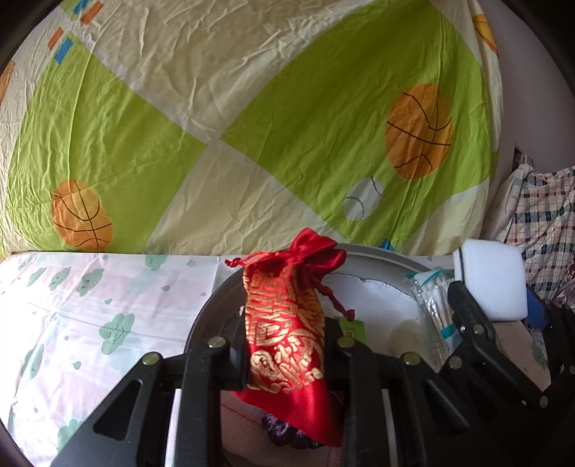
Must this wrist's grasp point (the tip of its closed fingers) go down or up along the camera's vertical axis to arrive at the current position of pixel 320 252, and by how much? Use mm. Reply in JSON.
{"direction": "up", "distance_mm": 31}

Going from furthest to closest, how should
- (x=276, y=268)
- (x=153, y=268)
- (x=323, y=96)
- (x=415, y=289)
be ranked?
(x=153, y=268) → (x=323, y=96) → (x=415, y=289) → (x=276, y=268)

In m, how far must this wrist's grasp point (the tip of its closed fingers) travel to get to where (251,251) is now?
0.219

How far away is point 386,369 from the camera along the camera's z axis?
0.216ft

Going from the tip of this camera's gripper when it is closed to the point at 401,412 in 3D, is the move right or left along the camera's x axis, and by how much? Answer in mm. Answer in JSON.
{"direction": "right", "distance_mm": 40}

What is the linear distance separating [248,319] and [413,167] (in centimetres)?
32.5

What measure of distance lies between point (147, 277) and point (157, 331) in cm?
10.6

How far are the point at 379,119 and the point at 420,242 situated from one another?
236 millimetres

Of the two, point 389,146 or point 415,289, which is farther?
point 389,146

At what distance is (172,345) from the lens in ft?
0.613

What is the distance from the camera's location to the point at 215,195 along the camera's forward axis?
28.6 cm

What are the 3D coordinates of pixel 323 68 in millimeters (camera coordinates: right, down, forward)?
(52, -214, 199)

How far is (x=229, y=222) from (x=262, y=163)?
10.0 centimetres

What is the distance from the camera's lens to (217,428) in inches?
1.69

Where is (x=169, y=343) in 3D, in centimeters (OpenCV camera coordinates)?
(-11.4, 10.0, 18.9)

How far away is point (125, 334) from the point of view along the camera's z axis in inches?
7.31

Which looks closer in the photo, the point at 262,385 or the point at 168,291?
the point at 262,385

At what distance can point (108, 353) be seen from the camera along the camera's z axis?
158 millimetres

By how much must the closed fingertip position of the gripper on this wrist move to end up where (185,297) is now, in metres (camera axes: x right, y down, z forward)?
(-0.118, 0.029, 0.118)

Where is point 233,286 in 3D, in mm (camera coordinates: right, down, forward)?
(-41, 36, 186)

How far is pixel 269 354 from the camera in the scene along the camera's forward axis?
0.237ft

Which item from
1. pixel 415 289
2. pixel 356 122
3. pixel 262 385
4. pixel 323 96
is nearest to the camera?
pixel 262 385

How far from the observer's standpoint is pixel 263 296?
0.317 ft

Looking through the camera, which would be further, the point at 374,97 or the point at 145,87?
the point at 374,97

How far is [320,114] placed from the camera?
0.242 m

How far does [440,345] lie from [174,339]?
0.802 ft

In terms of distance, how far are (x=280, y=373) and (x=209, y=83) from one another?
270mm
